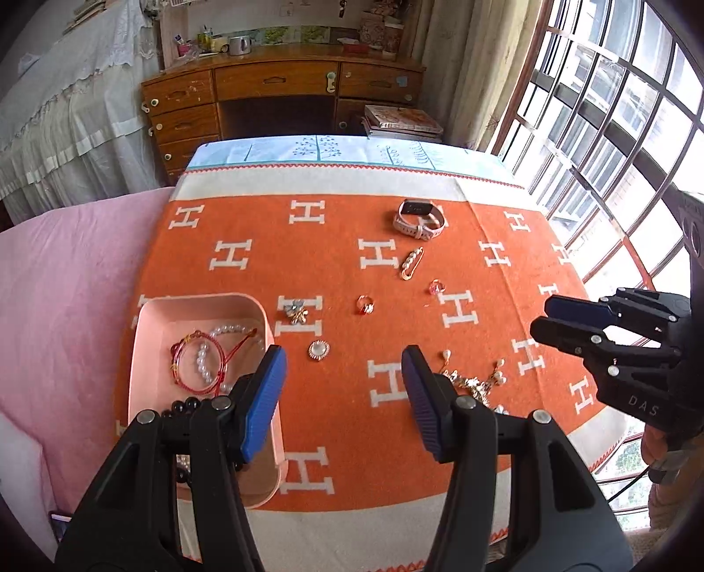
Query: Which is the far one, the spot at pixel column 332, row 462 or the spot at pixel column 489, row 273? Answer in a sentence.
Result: Of the two, the spot at pixel column 332, row 462 and the spot at pixel column 489, row 273, the farther is the spot at pixel column 489, row 273.
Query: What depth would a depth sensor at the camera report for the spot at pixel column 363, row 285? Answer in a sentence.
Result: The spot at pixel column 363, row 285 is at a depth of 29.3 centimeters.
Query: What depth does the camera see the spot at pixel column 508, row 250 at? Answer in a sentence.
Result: The spot at pixel column 508, row 250 has a depth from the camera of 35.1 centimeters.
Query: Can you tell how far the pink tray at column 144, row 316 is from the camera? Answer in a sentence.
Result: From the lens, the pink tray at column 144, row 316 is about 20.2 centimeters away.
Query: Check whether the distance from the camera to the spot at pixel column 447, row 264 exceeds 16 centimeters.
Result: Yes.
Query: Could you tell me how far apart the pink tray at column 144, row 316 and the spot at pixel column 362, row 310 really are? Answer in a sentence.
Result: A string stretched from the pink tray at column 144, row 316 to the spot at pixel column 362, row 310 would measure 21.8 centimeters.
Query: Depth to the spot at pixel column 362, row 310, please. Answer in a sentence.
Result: The spot at pixel column 362, row 310 sits 27.2 centimeters from the camera.
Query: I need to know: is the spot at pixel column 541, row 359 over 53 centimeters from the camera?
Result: No.
